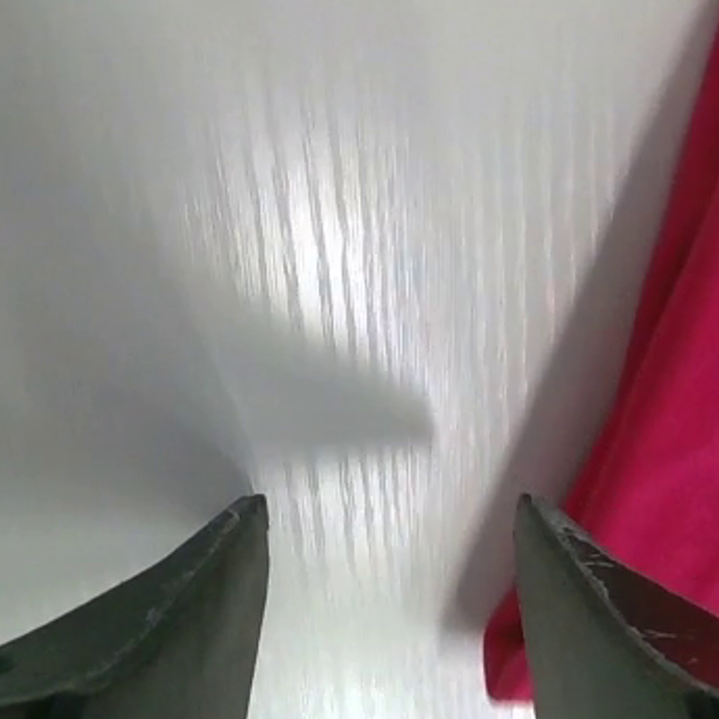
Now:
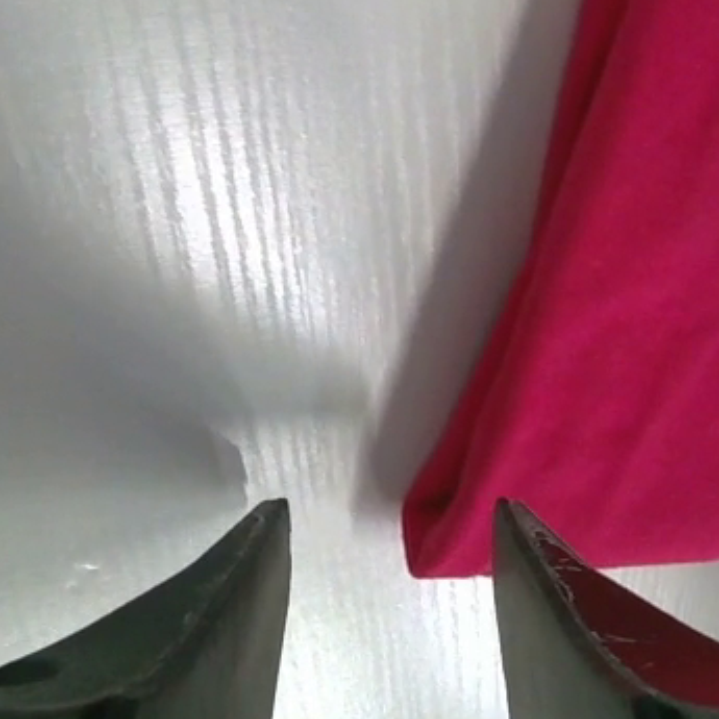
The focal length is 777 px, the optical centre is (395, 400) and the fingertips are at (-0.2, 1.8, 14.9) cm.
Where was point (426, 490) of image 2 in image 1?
[505, 619]
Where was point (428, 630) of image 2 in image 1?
out of view
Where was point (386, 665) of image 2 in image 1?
out of view
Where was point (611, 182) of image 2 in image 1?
[696, 342]
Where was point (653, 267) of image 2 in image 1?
out of view
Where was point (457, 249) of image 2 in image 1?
[549, 401]
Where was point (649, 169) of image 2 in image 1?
out of view
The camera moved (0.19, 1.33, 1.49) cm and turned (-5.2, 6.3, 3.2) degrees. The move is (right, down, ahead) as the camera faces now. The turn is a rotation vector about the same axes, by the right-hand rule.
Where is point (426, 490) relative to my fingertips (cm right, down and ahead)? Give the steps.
Match in image 1: (505, 619)
Lens distortion: small
Corrected for the turn = (505, 619) rotated by (5.2, -6.3, -3.2) degrees = (427, 539)
Parallax in y = 539 - 490 = 49 px
Pixels from centre = 539 - 400 = 139 px
Depth = (focal length * move down - pixels from centre * move ahead) / parallax = (777 * 1.33 - 139 * 1.49) / 49 = (1033.41 - 207.11) / 49 = 826.3 / 49 = 16.9 cm
Right of the camera = (x - centre x) * depth / focal length = (426 - 395) * 16.9 / 777 = 0.7 cm
Down from the camera = (y - centre y) * depth / focal length = (490 - 400) * 16.9 / 777 = 2.0 cm
Offset = (right, down, depth) - fingertips = (0.7, 2.0, 16.9) - (-0.2, 1.8, 14.9) = (0.9, 0.2, 2.0) cm
Would closing now pinch that exact spot? maybe
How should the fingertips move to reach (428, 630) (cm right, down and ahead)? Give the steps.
Match in image 1: out of view, so can't triangulate
Estimated depth: about 19.1 cm
Right of the camera = (x - centre x) * depth / focal length = (428 - 395) * 19.1 / 777 = 0.8 cm
Down from the camera = (y - centre y) * depth / focal length = (630 - 400) * 19.1 / 777 = 5.7 cm
Offset = (right, down, depth) - fingertips = (0.8, 5.7, 19.1) - (-0.2, 1.8, 14.9) = (1.0, 3.9, 4.2) cm
Would closing now pinch that exact spot? no
